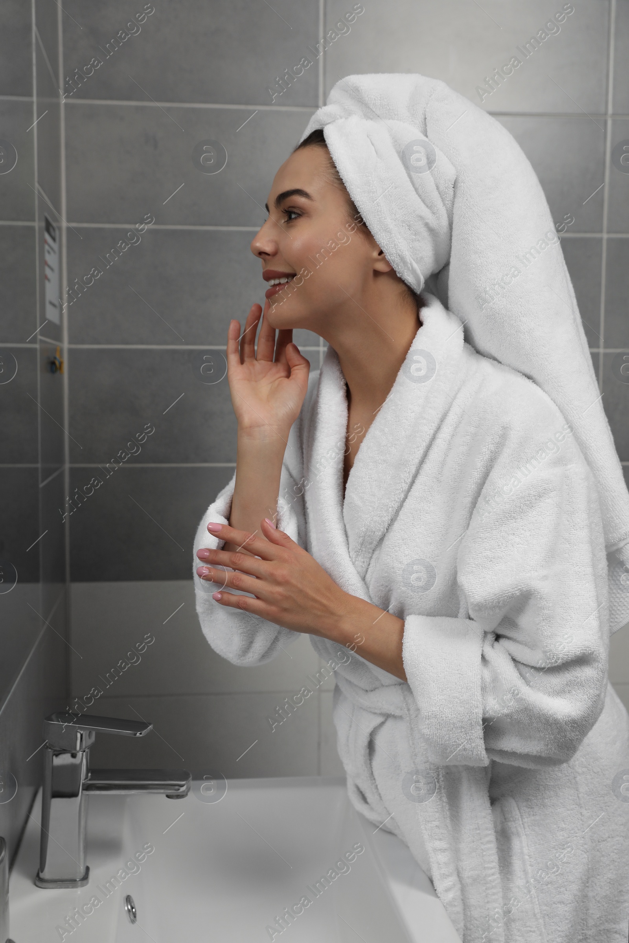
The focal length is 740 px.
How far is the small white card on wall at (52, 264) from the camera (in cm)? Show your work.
Edges: (51, 220), (53, 322)
Physical span ≈ 19.5 cm
Apparent span = sqrt((53 - 51)^2 + (322 - 220)^2) = 102 px
Depth = focal length * physical span / apparent span = 740 * 19.5 / 102 = 141.5 cm
